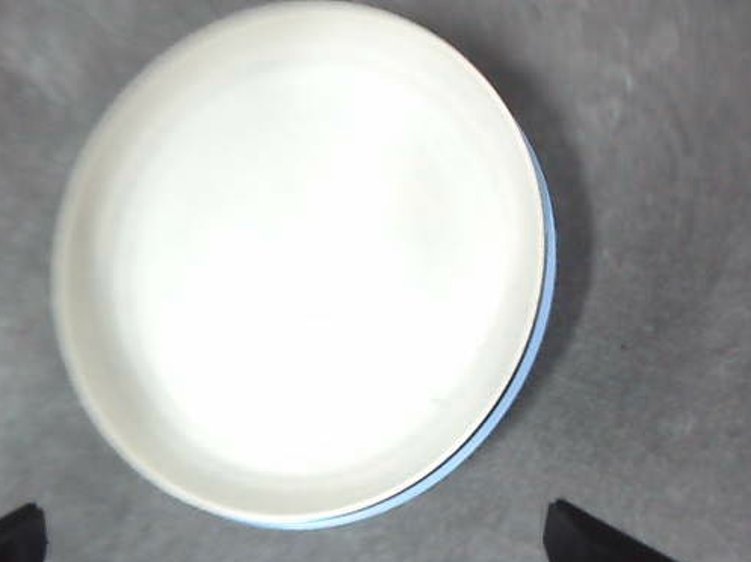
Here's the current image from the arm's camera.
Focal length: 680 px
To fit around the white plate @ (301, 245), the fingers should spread 207 mm.
